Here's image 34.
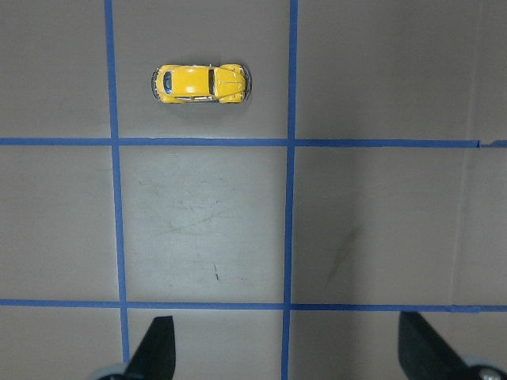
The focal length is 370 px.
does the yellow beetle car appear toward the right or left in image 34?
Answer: Left
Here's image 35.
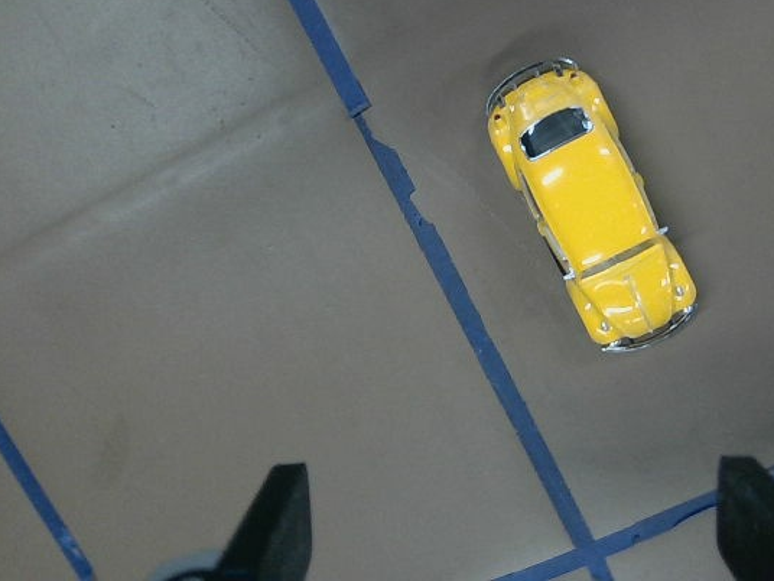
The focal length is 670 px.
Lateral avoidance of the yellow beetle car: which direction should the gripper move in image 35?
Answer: Left
